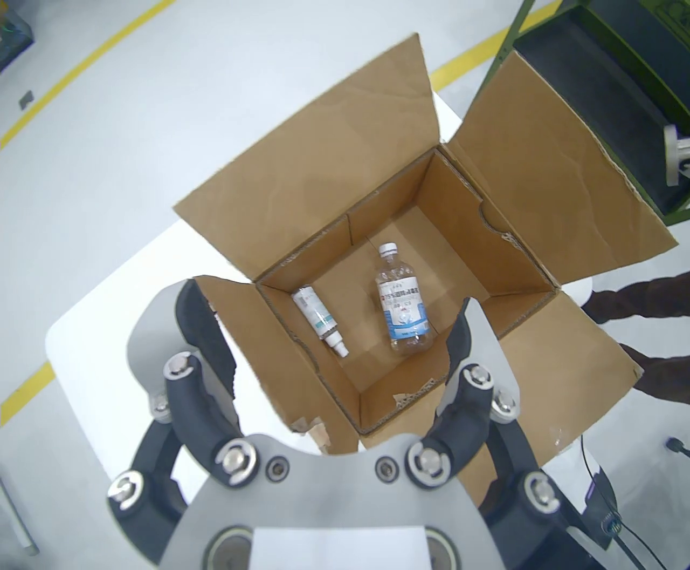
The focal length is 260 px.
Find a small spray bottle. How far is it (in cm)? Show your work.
Pixel: (317, 319)
Endpoints: (299, 289), (346, 356)
Size in the image = √((346 - 299)² + (356 - 289)²) = 82 px
Real size ≈ 13.7 cm
Depth = focal length × real size / size in the image = 260 × 13.7 / 82 = 43.4 cm
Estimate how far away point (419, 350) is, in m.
0.402
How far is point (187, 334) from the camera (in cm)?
8.7
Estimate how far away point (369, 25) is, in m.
1.221
